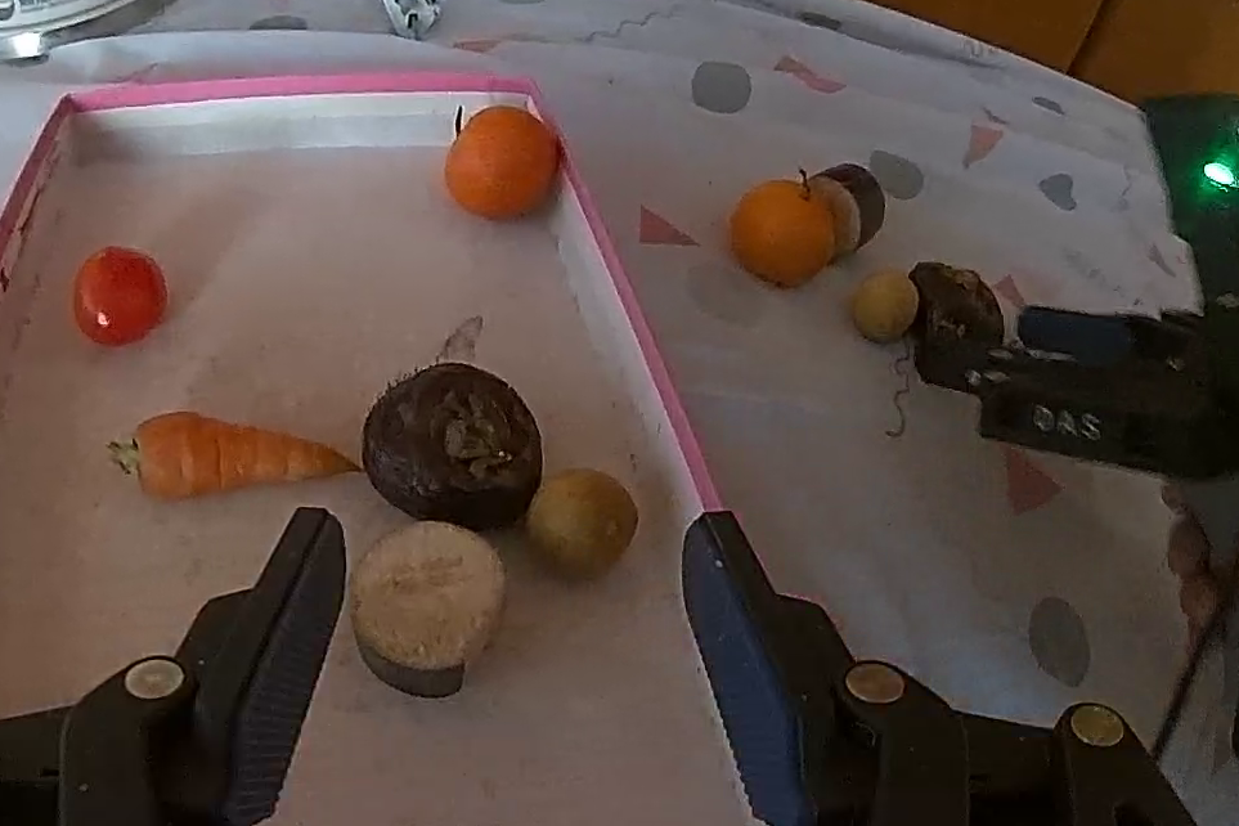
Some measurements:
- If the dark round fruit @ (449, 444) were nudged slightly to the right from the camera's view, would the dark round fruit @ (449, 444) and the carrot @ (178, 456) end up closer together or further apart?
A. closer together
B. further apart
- B
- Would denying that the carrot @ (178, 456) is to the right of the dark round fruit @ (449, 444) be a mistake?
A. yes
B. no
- B
